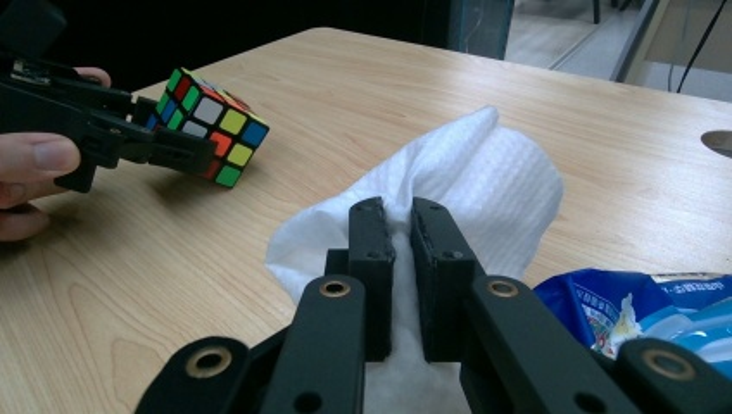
Tell me the distance from the viewpoint to the cube at pixel (211, 125). Answer in cm.
The camera is separated from the cube at pixel (211, 125) by 25.2 cm.
How far into the scene is the blue wipe packet at pixel (665, 314), counting from the camera, in cm?
From where the picture was taken, the blue wipe packet at pixel (665, 314) is about 16.5 cm away.
Range to the crumpled white wipe at pixel (484, 173), in cm?
The distance between the lens and the crumpled white wipe at pixel (484, 173) is 13.4 cm.
Check the photo: how much farther is the spot at pixel (439, 114) than the spot at pixel (19, 68), in cm?
Seen from the camera, the spot at pixel (439, 114) lies further off than the spot at pixel (19, 68) by about 16.4 cm.
Pick the nearer of the spot at pixel (729, 333) and the spot at pixel (551, 73).
Of the spot at pixel (729, 333) and the spot at pixel (551, 73), the camera is closer to the spot at pixel (729, 333).
Which is closer to the camera if you compare the spot at pixel (328, 232) and the spot at pixel (479, 342)?
The nearer to the camera, of the spot at pixel (328, 232) and the spot at pixel (479, 342), is the spot at pixel (479, 342).
Give me the range from the camera to the spot at pixel (109, 294). Answer in cm.
The spot at pixel (109, 294) sits 21.4 cm from the camera.
